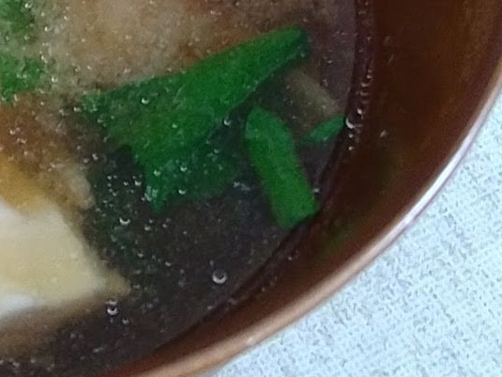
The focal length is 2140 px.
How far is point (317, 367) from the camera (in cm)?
20.0
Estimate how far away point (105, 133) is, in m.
0.209
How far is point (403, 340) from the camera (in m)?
0.202
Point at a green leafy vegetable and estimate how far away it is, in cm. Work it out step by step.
Pixel: (190, 109)
Opposite edges: (130, 150), (304, 34)
Apparent span = √((304 − 130)² + (150 − 34)²) = 209 px
True span ≈ 2.1 cm
Depth = focal length × true span / apparent span = 2140 × 2.1 / 209 = 21.5 cm
